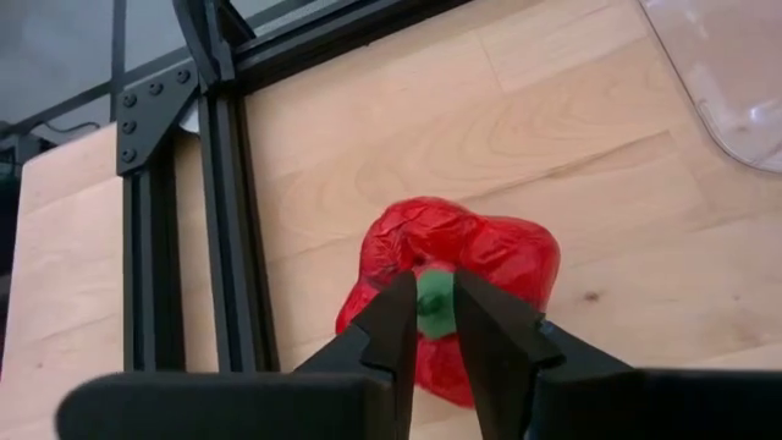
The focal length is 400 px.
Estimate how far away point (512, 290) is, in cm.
11.3
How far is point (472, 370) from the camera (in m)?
0.09
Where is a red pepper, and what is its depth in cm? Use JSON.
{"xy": [428, 237], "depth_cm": 12.1}
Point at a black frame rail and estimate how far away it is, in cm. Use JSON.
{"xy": [240, 61], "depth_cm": 24.0}
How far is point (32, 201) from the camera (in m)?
0.28
